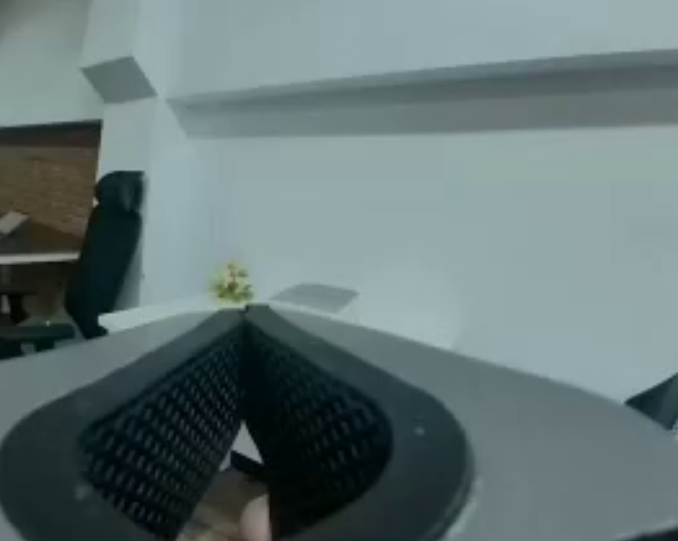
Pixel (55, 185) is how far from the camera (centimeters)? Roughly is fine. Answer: around 199 cm
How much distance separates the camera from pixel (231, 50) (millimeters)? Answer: around 1172 mm
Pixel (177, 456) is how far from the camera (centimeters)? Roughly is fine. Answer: around 9 cm
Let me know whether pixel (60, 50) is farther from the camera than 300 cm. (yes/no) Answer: no
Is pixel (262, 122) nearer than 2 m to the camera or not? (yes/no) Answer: yes
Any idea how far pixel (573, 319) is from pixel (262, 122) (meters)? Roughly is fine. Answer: around 1.17 m
